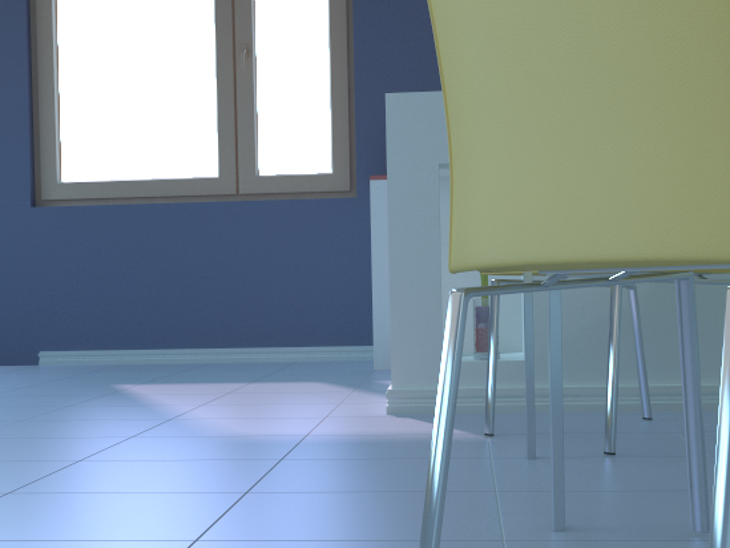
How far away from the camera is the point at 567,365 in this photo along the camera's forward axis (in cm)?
291

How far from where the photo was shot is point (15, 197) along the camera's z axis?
5.30 metres

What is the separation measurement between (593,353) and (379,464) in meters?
0.98

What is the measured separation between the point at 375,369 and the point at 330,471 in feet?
8.28

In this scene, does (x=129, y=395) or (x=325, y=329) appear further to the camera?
(x=325, y=329)

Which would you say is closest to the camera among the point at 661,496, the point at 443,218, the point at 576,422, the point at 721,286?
the point at 661,496

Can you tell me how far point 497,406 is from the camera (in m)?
2.91

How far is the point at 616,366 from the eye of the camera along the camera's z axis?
85.0 inches

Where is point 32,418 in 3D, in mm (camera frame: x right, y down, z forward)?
(-856, 372, 3011)

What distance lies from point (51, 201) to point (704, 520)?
4360 millimetres

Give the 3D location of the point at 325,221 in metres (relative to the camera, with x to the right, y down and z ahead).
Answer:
(-0.18, -0.23, 5.18)

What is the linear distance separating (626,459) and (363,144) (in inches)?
127

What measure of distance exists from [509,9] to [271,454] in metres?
1.35

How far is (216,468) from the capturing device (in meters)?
2.09

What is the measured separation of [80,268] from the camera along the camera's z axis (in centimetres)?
527

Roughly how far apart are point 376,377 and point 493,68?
310cm

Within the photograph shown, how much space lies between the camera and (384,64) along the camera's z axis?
16.9 ft

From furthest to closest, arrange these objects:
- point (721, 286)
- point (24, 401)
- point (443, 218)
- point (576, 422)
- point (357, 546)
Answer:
1. point (24, 401)
2. point (443, 218)
3. point (721, 286)
4. point (576, 422)
5. point (357, 546)

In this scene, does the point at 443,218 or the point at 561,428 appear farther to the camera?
the point at 443,218

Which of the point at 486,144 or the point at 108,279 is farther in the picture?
the point at 108,279

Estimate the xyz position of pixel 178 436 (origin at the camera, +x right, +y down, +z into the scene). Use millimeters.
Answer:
(-408, 357, 2564)

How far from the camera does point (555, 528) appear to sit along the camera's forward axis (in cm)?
150

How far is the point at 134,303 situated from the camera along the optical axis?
5.25 meters
